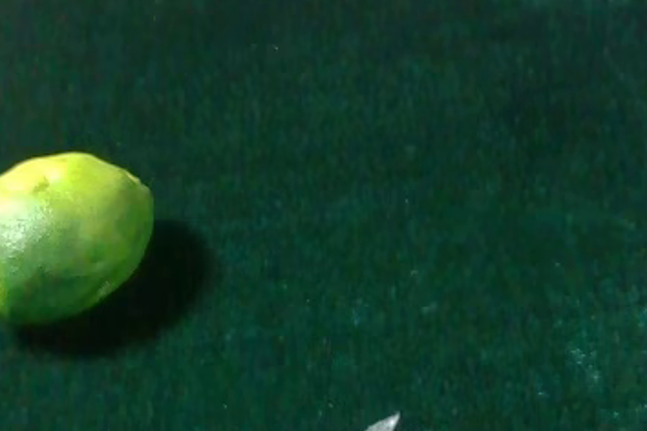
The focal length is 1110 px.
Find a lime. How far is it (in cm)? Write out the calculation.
Position in the image: (50, 236)
Endpoints: (18, 324), (81, 154)
Size in pixels = √((81 − 18)² + (324 − 154)²) = 181 px
Actual size ≈ 7.5 cm
Distance from the camera = focal length × actual size / size in pixels = 1110 × 7.5 / 181 = 46.0 cm
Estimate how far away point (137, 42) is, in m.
0.598
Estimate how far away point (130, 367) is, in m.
0.460
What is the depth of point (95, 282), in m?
0.455
